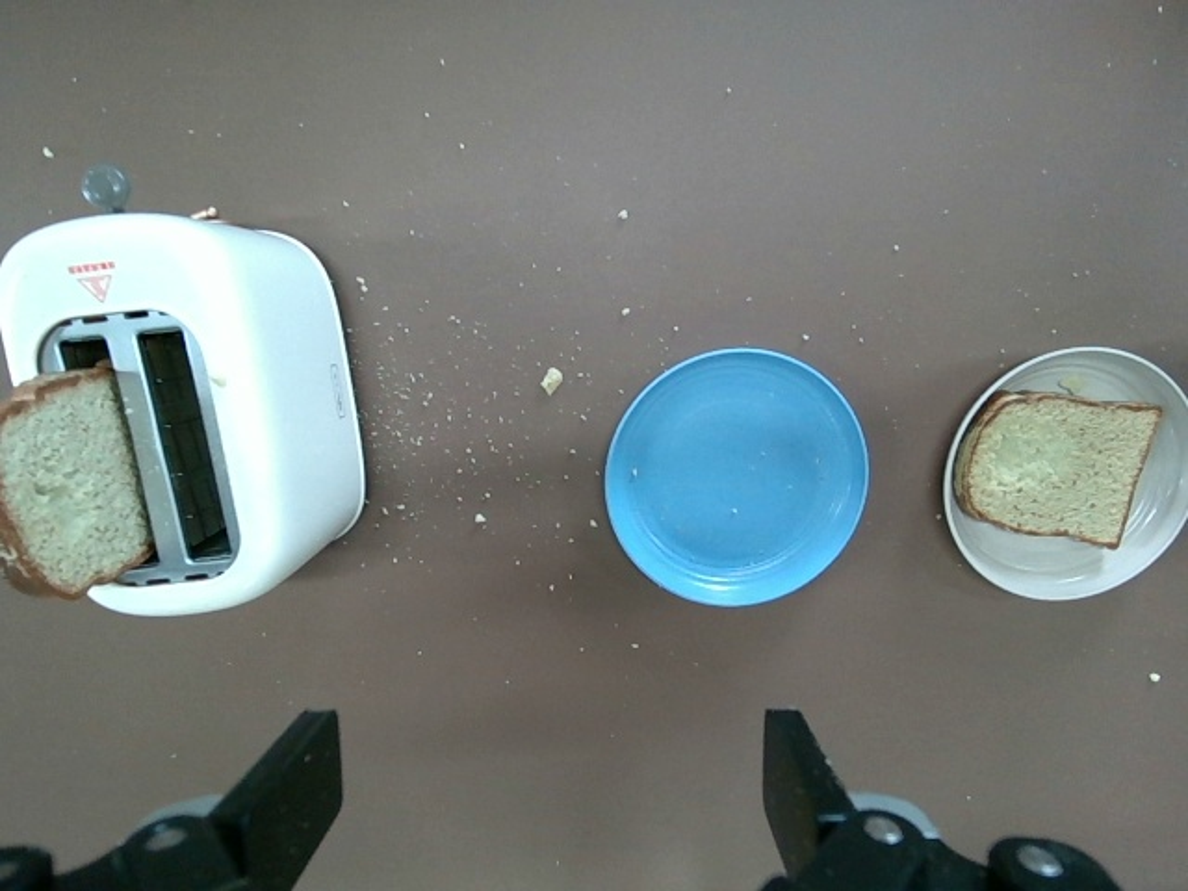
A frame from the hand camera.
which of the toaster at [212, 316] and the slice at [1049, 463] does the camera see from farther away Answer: slice
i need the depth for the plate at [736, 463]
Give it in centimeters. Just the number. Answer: 55.1
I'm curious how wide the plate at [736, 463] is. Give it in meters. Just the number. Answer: 0.197
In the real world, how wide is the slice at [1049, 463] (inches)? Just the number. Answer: 5.6
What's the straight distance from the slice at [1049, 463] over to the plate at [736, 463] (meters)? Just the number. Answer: 0.238
